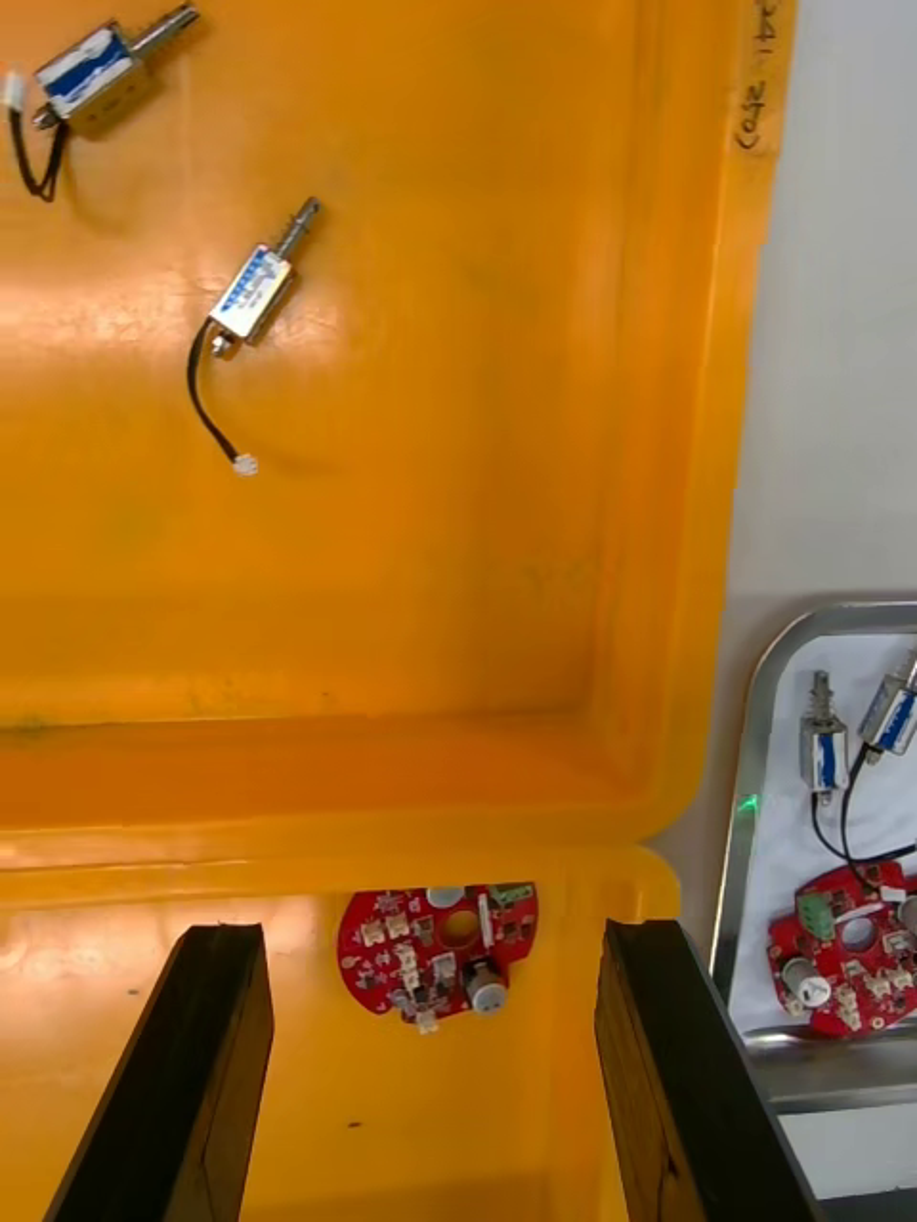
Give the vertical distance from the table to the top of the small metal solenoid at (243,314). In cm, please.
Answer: around 1.6 centimeters
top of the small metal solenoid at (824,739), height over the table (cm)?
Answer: around 1.6 centimeters
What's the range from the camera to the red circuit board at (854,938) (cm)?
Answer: around 36.4 centimeters
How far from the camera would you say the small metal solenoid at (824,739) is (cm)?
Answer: around 32.1 centimeters
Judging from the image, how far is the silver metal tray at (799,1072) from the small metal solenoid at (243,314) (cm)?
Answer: around 42.5 centimeters
